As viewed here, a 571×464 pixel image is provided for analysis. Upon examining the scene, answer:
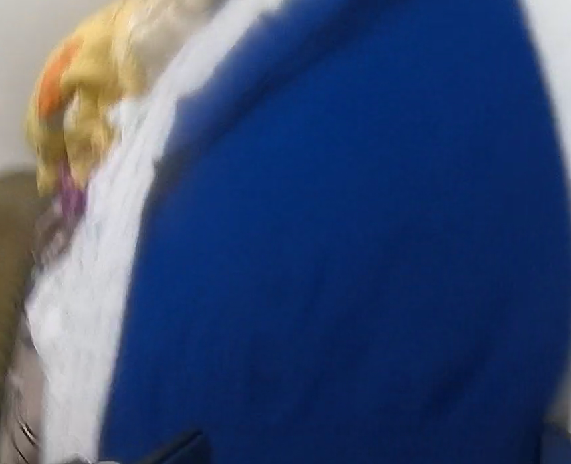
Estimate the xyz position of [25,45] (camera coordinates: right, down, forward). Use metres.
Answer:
(-1.349, -0.989, 2.159)

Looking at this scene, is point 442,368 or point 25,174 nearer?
point 442,368

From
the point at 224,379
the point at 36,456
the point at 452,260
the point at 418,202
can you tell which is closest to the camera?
the point at 452,260

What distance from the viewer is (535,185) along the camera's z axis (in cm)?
17.3

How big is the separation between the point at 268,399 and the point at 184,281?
0.170 metres

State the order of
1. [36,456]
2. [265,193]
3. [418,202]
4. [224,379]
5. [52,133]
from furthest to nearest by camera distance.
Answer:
[52,133] → [36,456] → [265,193] → [224,379] → [418,202]

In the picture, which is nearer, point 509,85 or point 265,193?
point 509,85

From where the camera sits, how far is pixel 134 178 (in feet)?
2.481

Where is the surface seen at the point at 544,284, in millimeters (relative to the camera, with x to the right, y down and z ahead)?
(86, 16, 149)

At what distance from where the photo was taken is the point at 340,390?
20.1 cm

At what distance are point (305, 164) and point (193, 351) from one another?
14.6 cm

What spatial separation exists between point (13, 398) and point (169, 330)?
1005mm

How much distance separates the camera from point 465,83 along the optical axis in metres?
0.234

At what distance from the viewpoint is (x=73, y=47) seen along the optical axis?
1.167 m

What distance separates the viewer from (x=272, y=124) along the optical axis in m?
0.380

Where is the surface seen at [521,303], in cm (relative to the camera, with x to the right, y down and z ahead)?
(7.9, 2.3, 15.3)

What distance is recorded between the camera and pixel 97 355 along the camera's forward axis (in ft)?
1.752

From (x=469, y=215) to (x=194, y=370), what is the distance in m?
0.211

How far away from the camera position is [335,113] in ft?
1.032

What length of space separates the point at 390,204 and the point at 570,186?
0.092 metres

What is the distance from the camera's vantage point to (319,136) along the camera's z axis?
315mm

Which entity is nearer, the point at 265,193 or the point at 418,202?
the point at 418,202

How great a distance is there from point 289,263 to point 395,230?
2.99 inches
